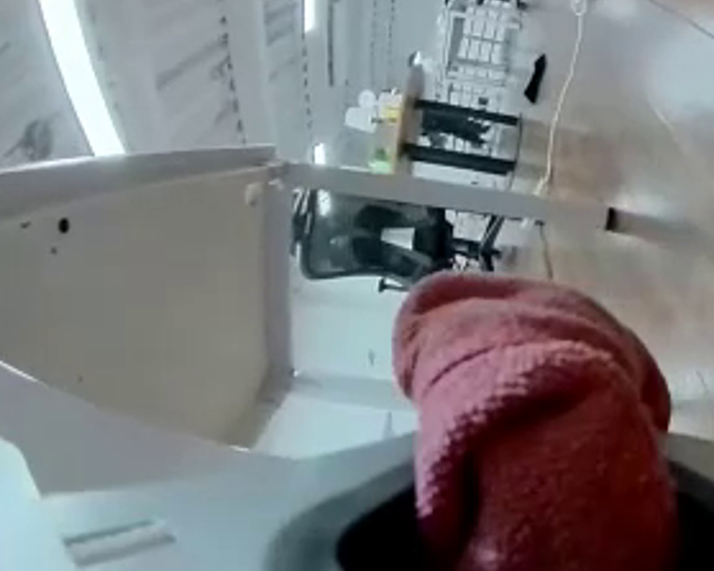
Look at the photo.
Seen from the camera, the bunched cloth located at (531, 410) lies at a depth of 2.4 in.
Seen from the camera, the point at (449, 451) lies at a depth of 2.7 in.
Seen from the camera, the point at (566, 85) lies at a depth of 45.2 in.
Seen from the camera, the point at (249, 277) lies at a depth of 33.8 in.
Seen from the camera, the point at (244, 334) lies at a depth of 34.4 in.
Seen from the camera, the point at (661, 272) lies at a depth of 19.3 in.
